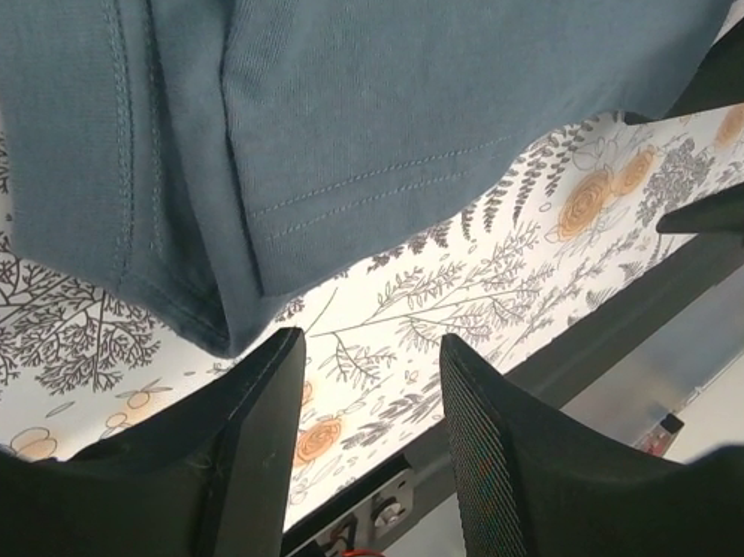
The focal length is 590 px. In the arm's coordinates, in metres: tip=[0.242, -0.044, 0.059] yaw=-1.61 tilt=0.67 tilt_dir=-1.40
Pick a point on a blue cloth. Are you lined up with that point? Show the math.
Blue cloth: at (236, 87)
Going straight down, the gripper lands at: (318, 293)
Error right in the image ≈ -0.008 m
Error up in the image ≈ 0.058 m
Image right, in the arm's axes = (cos(yaw), sin(yaw)) = (cos(-1.61), sin(-1.61)) = (-0.039, -0.999)
Image up, in the arm's axes = (-sin(yaw), cos(yaw)) = (0.999, -0.039)
Move = error right × image right + error up × image up = -0.008 × (-0.039, -0.999) + 0.058 × (0.999, -0.039) = (0.058, 0.006) m
Goal = tip + move = (0.242, -0.044) + (0.058, 0.006) = (0.300, -0.038) m
Distance to move = √(0.058² + 0.006²) = 0.058 m
Lined up (within 0.02 m)? 0.058 ≥ 0.02, so no
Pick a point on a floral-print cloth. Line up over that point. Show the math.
Floral-print cloth: at (27, 359)
Going straight down, the gripper lands at: (318, 293)
Error right in the image ≈ -0.071 m
Error up in the image ≈ -0.003 m
Image right, in the arm's axes = (cos(yaw), sin(yaw)) = (cos(-1.61), sin(-1.61)) = (-0.039, -0.999)
Image up, in the arm's axes = (-sin(yaw), cos(yaw)) = (0.999, -0.039)
Move = error right × image right + error up × image up = -0.071 × (-0.039, -0.999) + (-0.003) × (0.999, -0.039) = (0.000, 0.071) m
Goal = tip + move = (0.242, -0.044) + (0.000, 0.071) = (0.242, 0.027) m
Distance to move = √(0.000² + 0.071²) = 0.071 m
Lined up before moving (within 0.02 m)? 0.071 ≥ 0.02, so no
